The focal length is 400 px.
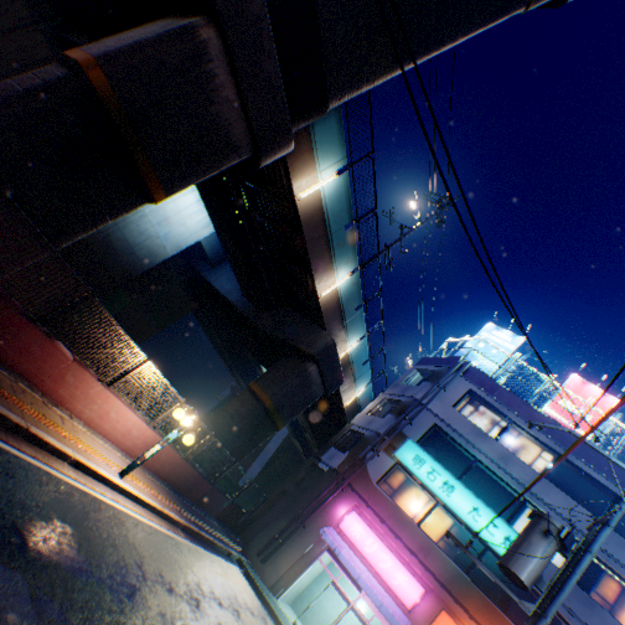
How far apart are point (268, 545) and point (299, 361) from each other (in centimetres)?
867

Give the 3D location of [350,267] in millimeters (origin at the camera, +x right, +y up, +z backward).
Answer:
(1830, 2045, -18535)

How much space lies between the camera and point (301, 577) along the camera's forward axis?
18439 millimetres

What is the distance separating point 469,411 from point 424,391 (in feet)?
8.81

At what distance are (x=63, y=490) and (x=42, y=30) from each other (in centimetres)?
1600

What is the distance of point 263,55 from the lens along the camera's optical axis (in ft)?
34.4

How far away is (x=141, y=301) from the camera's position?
25.4m

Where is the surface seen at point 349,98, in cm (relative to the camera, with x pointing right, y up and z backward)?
(123, 678, -1303)

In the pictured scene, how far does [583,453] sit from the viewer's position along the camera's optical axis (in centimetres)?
1848

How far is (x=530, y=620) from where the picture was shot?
25.9 feet

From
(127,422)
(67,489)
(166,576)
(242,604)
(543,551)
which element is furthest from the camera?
(242,604)

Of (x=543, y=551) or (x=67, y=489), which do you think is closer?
(x=67, y=489)

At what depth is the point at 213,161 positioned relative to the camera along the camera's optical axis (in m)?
11.2

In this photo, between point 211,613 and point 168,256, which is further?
point 168,256

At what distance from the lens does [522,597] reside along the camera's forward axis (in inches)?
619

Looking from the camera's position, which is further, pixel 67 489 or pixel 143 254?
pixel 143 254

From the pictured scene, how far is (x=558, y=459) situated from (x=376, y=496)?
16.9 metres

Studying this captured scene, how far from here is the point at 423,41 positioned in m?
13.7

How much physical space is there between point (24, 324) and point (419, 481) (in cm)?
1753

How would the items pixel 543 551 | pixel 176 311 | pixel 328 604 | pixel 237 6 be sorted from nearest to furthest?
pixel 543 551
pixel 237 6
pixel 328 604
pixel 176 311

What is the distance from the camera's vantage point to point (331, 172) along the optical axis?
588 inches

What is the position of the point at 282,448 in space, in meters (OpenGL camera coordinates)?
(-3.76, -17.72, -50.76)

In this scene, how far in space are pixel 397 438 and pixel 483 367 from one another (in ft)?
25.5
